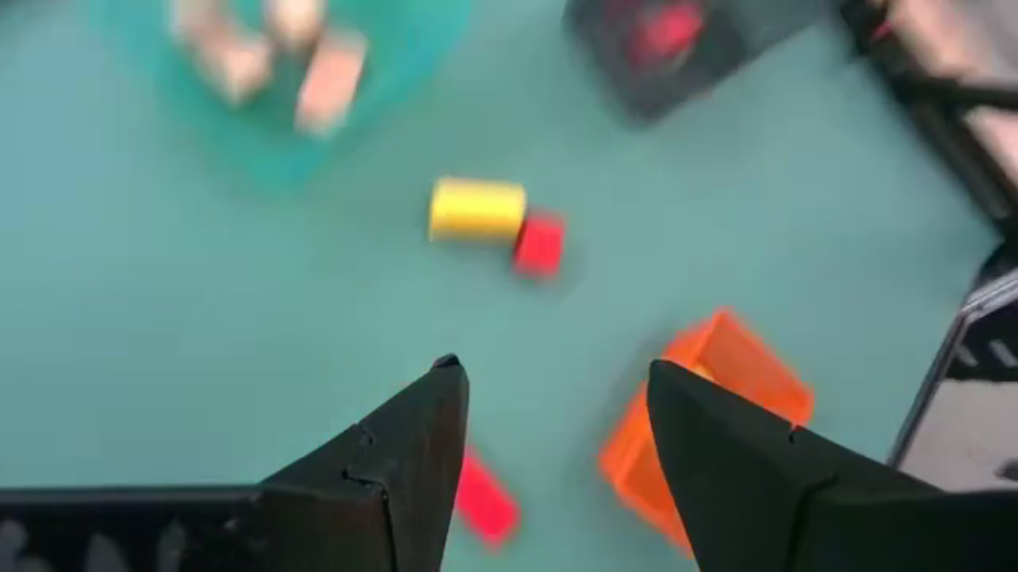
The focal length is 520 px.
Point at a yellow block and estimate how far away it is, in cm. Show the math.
Position in the image: (479, 207)
Endpoints: (431, 208), (524, 210)
Size in pixels = √((524 - 431)² + (210 - 208)²) = 93 px
Real size ≈ 6.4 cm
Distance = focal length × real size / size in pixels = 520 × 6.4 / 93 = 35.8 cm
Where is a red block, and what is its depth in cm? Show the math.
Position in the image: (489, 510)
Endpoints: (463, 516), (499, 484)
Size in pixels = √((499 - 463)² + (516 - 484)²) = 48 px
Real size ≈ 3.0 cm
Distance = focal length × real size / size in pixels = 520 × 3.0 / 48 = 32.5 cm
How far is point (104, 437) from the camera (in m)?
0.286
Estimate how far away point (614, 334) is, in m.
0.404
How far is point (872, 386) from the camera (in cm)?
49.1
